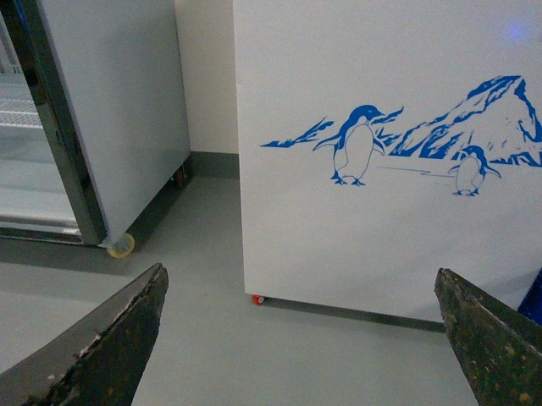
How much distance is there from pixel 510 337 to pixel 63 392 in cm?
8.9

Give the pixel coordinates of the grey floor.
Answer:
(212,338)

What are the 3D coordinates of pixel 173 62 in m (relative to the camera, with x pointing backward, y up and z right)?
(-1.032, 0.448, -0.299)

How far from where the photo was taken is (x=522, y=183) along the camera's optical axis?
0.45 m

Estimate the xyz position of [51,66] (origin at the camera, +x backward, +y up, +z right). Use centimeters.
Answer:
(-54.3, 23.0, -35.6)

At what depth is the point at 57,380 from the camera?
5.8cm

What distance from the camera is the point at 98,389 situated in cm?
6.9

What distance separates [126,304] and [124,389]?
2.0 centimetres

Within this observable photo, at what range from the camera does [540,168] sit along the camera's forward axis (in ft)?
1.42

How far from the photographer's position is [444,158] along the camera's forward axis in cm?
44.9

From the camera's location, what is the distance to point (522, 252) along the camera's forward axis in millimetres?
503

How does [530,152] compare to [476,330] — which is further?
[530,152]

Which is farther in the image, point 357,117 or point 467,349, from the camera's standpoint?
point 357,117

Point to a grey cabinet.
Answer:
(118, 110)

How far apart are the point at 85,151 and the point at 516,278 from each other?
0.79m

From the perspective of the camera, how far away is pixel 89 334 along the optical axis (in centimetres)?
6.9

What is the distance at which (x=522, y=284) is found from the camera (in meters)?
0.53

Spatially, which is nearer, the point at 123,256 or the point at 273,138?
the point at 273,138

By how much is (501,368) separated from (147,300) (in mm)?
85
